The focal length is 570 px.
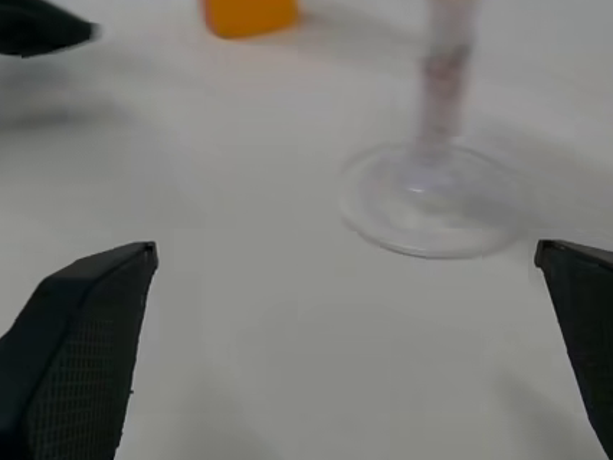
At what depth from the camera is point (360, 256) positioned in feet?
0.641

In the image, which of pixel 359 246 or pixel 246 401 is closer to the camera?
pixel 246 401

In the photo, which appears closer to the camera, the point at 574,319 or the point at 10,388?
the point at 10,388

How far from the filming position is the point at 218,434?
0.133m

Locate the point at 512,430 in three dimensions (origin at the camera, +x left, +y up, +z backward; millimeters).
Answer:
(-45, -44, -126)

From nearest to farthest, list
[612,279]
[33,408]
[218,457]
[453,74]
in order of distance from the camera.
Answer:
1. [33,408]
2. [612,279]
3. [218,457]
4. [453,74]

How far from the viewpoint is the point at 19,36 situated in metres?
0.228

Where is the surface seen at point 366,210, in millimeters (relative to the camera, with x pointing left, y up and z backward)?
(-23, 7, -215)

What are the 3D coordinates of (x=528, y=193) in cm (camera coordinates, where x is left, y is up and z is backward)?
(-8.6, 1.4, -22.1)

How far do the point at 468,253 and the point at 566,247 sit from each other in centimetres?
10.2

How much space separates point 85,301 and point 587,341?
0.240ft

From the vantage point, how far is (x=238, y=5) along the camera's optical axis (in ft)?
1.071

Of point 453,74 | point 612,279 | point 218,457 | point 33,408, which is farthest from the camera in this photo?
point 453,74

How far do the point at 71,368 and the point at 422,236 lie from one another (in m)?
0.154

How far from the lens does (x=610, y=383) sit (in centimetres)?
8.1

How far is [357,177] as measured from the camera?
23.1cm

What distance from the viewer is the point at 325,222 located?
21.0 cm

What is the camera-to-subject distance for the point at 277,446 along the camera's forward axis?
0.136 meters

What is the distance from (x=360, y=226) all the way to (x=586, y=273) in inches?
4.82

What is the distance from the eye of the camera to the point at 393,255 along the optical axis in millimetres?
196

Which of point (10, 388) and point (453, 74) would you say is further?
point (453, 74)

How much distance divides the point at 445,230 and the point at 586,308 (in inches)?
4.64

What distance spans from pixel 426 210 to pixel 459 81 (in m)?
0.050
